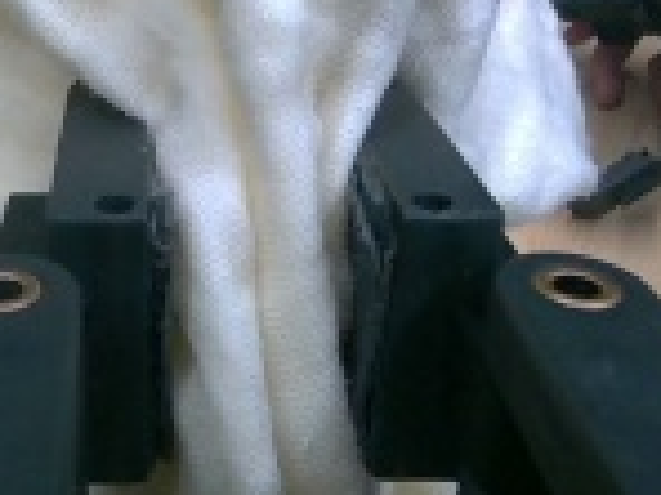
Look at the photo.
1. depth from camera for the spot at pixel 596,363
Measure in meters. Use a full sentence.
The distance from the camera to the spot at pixel 596,363 is 0.071 m.
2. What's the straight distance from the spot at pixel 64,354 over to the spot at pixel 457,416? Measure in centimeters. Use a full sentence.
The spot at pixel 64,354 and the spot at pixel 457,416 are 3.8 cm apart.
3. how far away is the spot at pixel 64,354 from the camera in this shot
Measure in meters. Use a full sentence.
The z-distance from the camera to the spot at pixel 64,354 is 0.065 m.
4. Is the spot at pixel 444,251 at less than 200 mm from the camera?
Yes
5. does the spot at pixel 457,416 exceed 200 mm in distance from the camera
No
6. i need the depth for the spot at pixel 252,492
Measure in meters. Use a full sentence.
From where the picture was taken, the spot at pixel 252,492 is about 0.089 m away.
